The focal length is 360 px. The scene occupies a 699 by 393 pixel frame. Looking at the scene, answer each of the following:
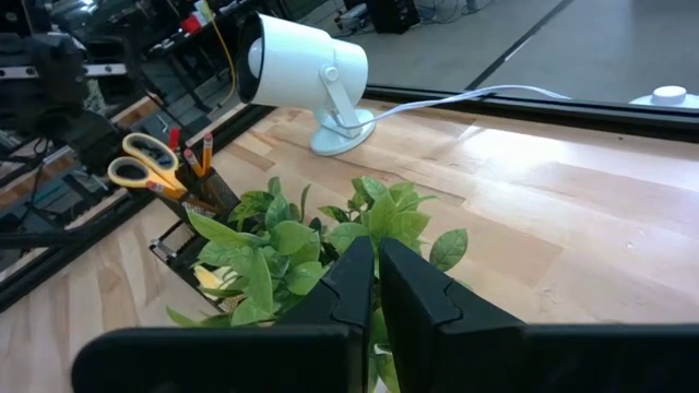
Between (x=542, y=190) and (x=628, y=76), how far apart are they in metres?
1.838

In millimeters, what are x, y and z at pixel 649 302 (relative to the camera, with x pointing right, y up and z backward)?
(186, -68, -217)

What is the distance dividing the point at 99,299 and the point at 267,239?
18.00 inches

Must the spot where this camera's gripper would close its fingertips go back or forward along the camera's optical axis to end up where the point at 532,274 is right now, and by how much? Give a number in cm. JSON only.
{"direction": "forward", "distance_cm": 15.2}

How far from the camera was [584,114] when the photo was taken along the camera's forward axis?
34.3cm

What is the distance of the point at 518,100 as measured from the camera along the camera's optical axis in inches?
15.66

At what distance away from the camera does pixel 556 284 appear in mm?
250

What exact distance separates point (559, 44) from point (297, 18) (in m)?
3.682

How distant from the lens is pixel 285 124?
664 mm

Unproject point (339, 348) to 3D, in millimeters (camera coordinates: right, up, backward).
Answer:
(-1, -15, -34)

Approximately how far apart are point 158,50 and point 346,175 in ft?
12.281

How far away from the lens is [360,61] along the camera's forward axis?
46.9 cm

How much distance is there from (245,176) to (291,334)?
0.565 m

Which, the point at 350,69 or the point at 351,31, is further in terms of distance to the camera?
the point at 351,31

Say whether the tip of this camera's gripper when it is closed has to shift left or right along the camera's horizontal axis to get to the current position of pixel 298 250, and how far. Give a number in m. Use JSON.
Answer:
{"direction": "left", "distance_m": 0.031}

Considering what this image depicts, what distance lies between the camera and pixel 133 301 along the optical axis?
0.445 m

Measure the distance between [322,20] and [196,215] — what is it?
505.5 cm

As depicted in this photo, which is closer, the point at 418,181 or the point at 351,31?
the point at 418,181

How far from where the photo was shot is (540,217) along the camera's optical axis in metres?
0.294

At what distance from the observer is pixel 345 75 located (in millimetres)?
455

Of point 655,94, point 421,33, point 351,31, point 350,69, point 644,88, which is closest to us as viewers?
point 655,94

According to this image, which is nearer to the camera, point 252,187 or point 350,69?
point 350,69

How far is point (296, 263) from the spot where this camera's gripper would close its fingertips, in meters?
0.053

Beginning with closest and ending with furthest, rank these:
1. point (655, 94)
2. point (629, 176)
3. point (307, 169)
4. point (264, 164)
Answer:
point (629, 176) → point (655, 94) → point (307, 169) → point (264, 164)

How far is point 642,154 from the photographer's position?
0.297 m

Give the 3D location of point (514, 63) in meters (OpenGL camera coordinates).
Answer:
(1.008, 0.778, -2.136)

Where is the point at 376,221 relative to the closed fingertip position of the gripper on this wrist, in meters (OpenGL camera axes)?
(0.003, 0.005, -0.057)
